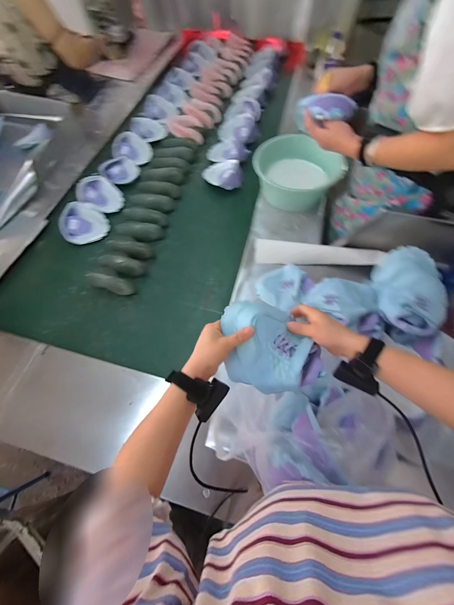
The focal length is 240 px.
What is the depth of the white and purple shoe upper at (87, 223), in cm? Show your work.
Edges: (58, 224), (110, 224)
Actual size ≈ 19.6 cm
Size in the image = 110 − 58 = 52 px
Distance from the camera = focal length × actual size ÷ size in the image = 240 × 19.6 ÷ 52 = 90.5 cm
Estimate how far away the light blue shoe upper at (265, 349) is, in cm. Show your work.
Edges: (265, 302), (265, 394)
Actual size ≈ 15.7 cm
Size in the image = 394 − 302 = 92 px
Distance from the camera = focal length × actual size ÷ size in the image = 240 × 15.7 ÷ 92 = 41.0 cm
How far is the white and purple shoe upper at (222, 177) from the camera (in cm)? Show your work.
Edges: (202, 175), (242, 175)
Actual size ≈ 16.6 cm
Size in the image = 242 − 202 = 40 px
Distance from the camera = focal length × actual size ÷ size in the image = 240 × 16.6 ÷ 40 = 99.6 cm
